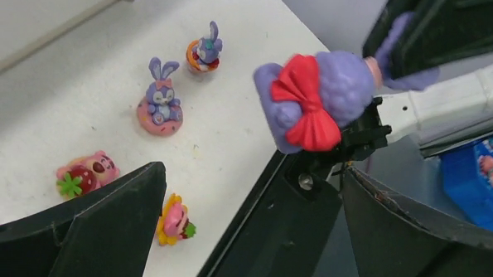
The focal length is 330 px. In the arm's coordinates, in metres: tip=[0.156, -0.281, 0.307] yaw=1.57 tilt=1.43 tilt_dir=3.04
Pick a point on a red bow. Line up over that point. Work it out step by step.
Red bow: pixel (316, 133)
Going straight down, the gripper lands at: (122, 254)
Error right in the image ≈ 0.014 m
Error up in the image ≈ 0.011 m
Image right, in the arm's axes = (cos(yaw), sin(yaw)) = (cos(1.57), sin(1.57)) = (0.001, 1.000)
Image up, in the arm's axes = (-sin(yaw), cos(yaw)) = (-1.000, 0.001)
Move = error right * image right + error up * image up = 0.014 * (0.001, 1.000) + 0.011 * (-1.000, 0.001) = (-0.011, 0.014) m
Target = tip + move = (0.156, -0.281) + (-0.011, 0.014) = (0.145, -0.267) m
Length of the move = sqrt((-0.011)^2 + 0.014^2) = 0.018 m
Lined up already (within 0.02 m)? 0.018 < 0.02, so yes
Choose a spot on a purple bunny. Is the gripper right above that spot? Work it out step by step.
Purple bunny: pixel (311, 95)
Going straight down, the gripper lands at: (122, 254)
Error right in the image ≈ 0.008 m
Error up in the image ≈ 0.025 m
Image right, in the arm's axes = (cos(yaw), sin(yaw)) = (cos(1.57), sin(1.57)) = (0.001, 1.000)
Image up, in the arm's axes = (-sin(yaw), cos(yaw)) = (-1.000, 0.001)
Move = error right * image right + error up * image up = 0.008 * (0.001, 1.000) + 0.025 * (-1.000, 0.001) = (-0.025, 0.008) m
Target = tip + move = (0.156, -0.281) + (-0.025, 0.008) = (0.131, -0.273) m
Length of the move = sqrt((-0.025)^2 + 0.008^2) = 0.026 m
Lined up (within 0.02 m)? 0.026 >= 0.02, so no
